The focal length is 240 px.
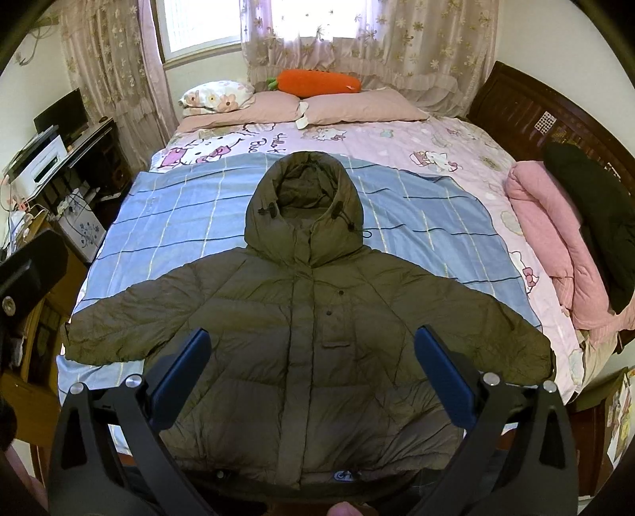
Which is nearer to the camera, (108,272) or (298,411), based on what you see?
(298,411)

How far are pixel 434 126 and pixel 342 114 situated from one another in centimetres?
51.6

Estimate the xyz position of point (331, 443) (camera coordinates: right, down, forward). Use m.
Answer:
(0.027, 0.285, 0.299)

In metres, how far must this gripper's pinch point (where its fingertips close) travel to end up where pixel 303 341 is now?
0.326

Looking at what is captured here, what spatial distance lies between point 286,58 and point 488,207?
130.5 centimetres

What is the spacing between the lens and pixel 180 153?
931mm

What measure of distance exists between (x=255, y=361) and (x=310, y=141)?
2.837 ft

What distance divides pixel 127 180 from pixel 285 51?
60.27 inches

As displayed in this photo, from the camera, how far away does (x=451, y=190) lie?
72.3cm

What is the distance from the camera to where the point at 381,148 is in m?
0.902

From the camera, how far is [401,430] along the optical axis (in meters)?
0.306

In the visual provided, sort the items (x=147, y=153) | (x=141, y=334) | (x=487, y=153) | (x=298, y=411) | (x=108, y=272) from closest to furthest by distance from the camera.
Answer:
(x=298, y=411) < (x=141, y=334) < (x=108, y=272) < (x=487, y=153) < (x=147, y=153)

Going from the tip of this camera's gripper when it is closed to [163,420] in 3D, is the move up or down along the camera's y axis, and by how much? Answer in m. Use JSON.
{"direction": "down", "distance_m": 0.019}

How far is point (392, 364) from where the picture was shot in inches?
15.36

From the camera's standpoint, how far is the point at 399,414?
325mm

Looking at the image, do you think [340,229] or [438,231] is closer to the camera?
[340,229]

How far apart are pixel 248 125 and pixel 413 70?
3.478 feet

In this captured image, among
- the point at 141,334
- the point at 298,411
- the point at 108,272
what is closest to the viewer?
the point at 298,411

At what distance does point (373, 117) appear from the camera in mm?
1050

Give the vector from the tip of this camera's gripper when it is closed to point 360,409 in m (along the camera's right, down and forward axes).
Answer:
(0.076, 0.208, 0.211)

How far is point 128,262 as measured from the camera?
1.824 feet

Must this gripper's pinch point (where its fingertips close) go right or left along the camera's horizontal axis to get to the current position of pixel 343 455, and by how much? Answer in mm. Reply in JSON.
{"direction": "right", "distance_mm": 44}

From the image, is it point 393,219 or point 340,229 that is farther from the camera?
point 393,219

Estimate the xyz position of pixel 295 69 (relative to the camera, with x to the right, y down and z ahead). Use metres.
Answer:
(-0.105, -1.103, 1.100)

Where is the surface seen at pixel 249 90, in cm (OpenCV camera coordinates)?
(-33.9, -88.3, 102.1)

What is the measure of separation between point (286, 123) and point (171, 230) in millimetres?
782

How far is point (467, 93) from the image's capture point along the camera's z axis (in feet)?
3.649
